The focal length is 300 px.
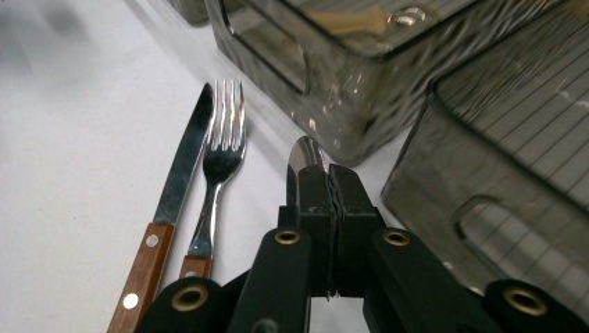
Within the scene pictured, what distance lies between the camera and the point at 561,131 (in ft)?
0.58

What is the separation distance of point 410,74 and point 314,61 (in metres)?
0.04

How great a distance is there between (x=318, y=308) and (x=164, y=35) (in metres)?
0.23

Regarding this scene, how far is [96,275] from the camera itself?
145 mm

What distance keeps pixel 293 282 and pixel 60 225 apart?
163 millimetres

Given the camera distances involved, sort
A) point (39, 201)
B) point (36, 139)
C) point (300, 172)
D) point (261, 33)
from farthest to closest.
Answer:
point (261, 33)
point (36, 139)
point (39, 201)
point (300, 172)

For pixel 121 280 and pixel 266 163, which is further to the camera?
pixel 266 163

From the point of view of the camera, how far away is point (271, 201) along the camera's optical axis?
0.531 feet

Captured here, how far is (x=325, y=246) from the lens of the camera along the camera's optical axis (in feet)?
0.25

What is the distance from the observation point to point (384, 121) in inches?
6.04

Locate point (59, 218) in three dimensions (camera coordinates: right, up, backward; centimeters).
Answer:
(-12.7, -2.8, -16.2)

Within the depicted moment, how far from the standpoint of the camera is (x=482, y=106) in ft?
0.56

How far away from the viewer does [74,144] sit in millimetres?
189

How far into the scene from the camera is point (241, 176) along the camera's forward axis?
0.17m

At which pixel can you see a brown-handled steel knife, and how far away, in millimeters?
[171, 208], 156 millimeters

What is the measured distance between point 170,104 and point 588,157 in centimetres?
25.3

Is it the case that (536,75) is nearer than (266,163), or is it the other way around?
(266,163)

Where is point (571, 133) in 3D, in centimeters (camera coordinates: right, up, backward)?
(16.3, 1.9, -17.6)
